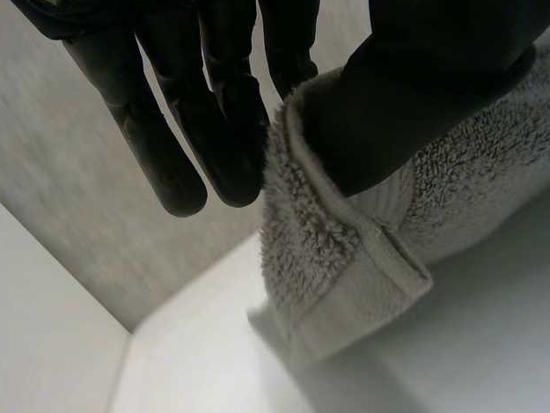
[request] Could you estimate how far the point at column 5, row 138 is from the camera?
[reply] Around 0.599 m.
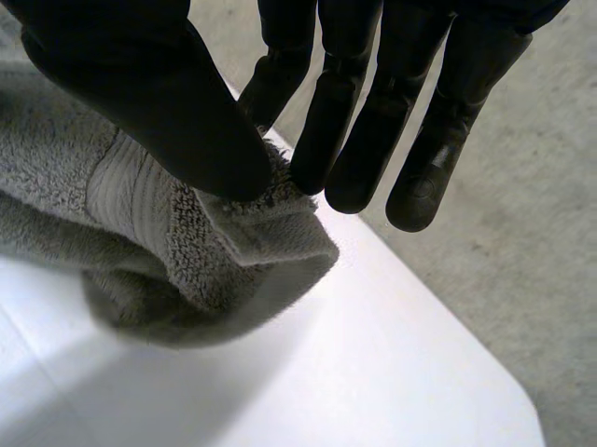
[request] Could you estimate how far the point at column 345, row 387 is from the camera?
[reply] Around 0.315 m.
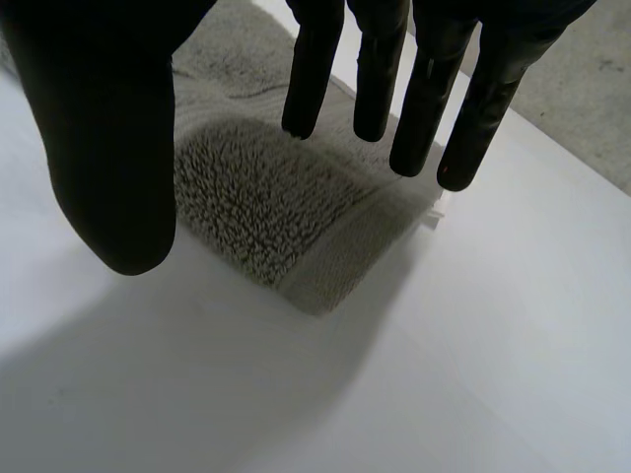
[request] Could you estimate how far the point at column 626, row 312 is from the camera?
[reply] Around 0.253 m.
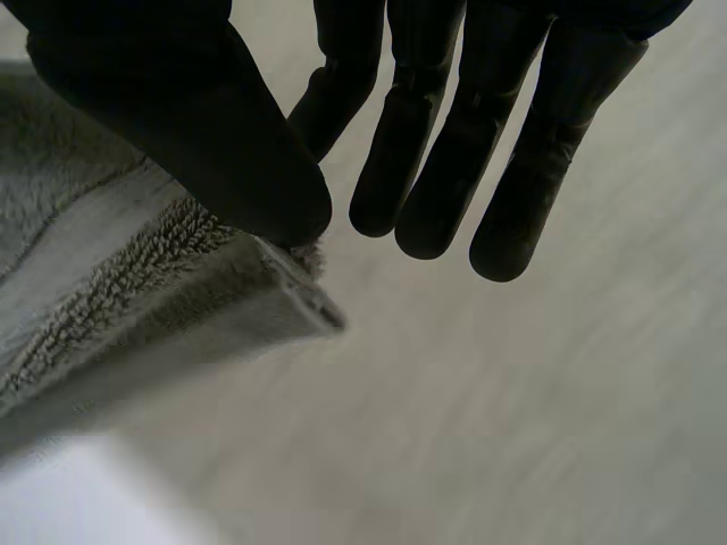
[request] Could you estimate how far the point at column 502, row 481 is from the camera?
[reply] Around 0.520 m.
